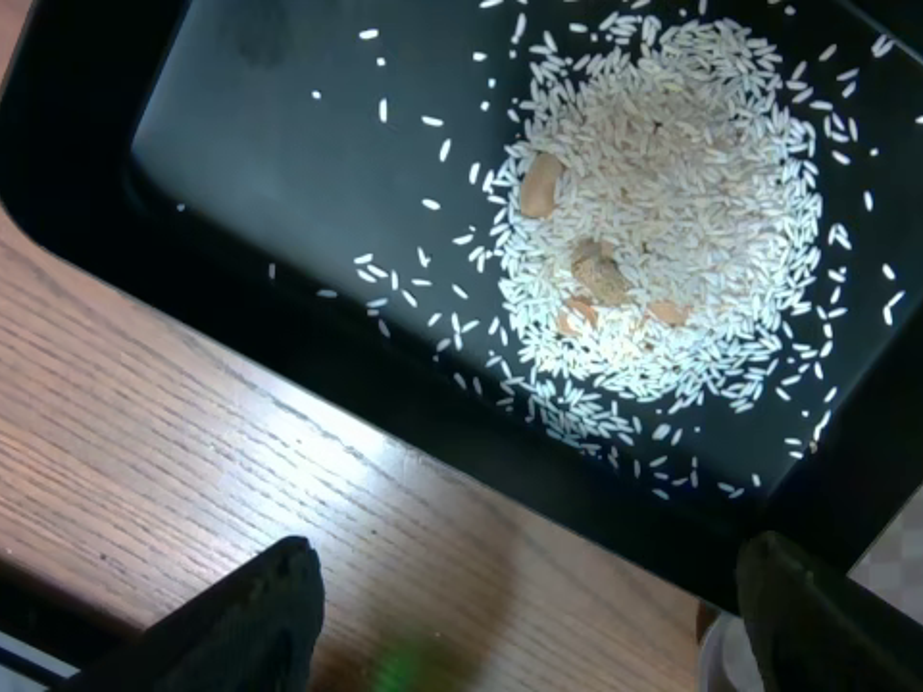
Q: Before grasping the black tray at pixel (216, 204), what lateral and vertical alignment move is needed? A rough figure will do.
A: In the wrist camera view, aligning the jaws with the black tray at pixel (216, 204) takes a move of 0.10 m left and 0.03 m up.
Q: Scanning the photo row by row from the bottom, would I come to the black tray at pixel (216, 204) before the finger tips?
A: No.
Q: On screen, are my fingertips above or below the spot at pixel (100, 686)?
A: The fingertips appear above the spot at pixel (100, 686) in the photo.
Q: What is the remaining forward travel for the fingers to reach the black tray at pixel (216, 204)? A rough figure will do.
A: The black tray at pixel (216, 204) lies ahead of the gripper tips, along the gripper axis, by 0.13 m.
